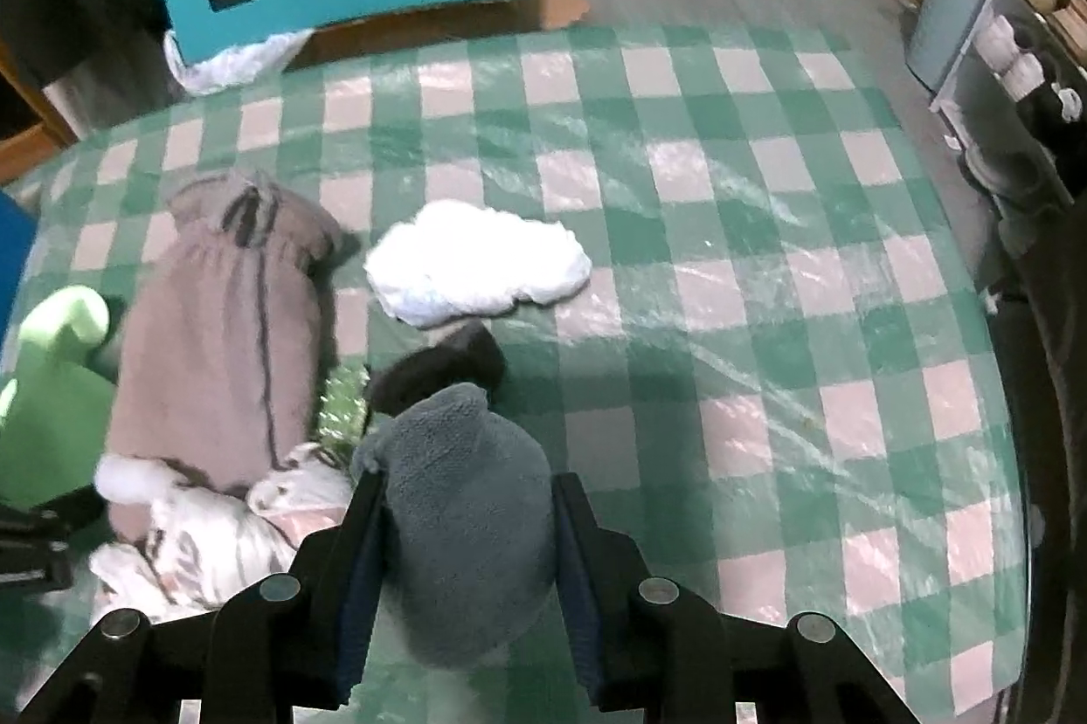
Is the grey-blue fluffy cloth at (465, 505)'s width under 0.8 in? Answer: nope
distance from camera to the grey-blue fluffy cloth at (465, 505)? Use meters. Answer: about 0.103 m
